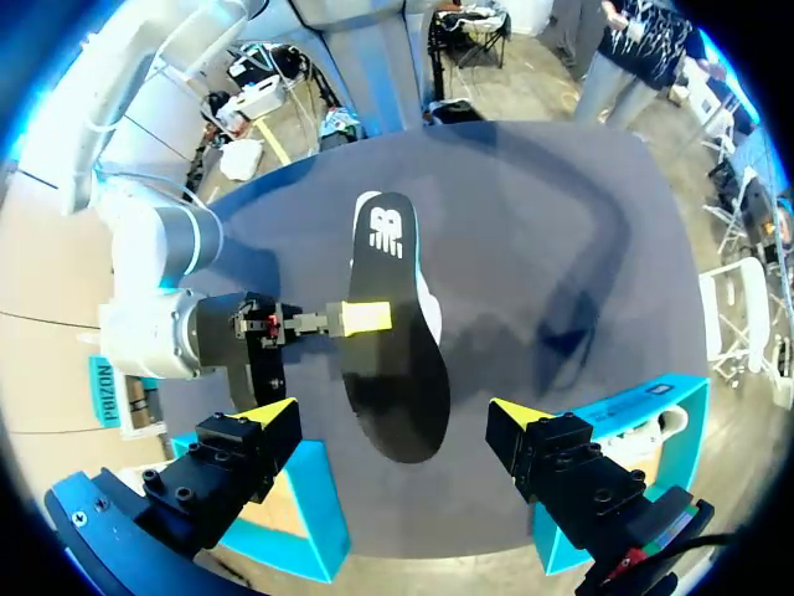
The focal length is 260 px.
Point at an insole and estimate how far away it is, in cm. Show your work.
Position in the image: (392, 369)
Edge pixels: (343, 339), (426, 323)
Apparent span = √((426 − 343)² + (339 − 323)²) = 85 px
True span ≈ 7.0 cm
Distance from the camera = focal length × true span / apparent span = 260 × 7.0 / 85 = 21.4 cm
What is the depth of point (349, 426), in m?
0.449
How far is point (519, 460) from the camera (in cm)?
7.5
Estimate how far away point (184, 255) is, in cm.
25.7
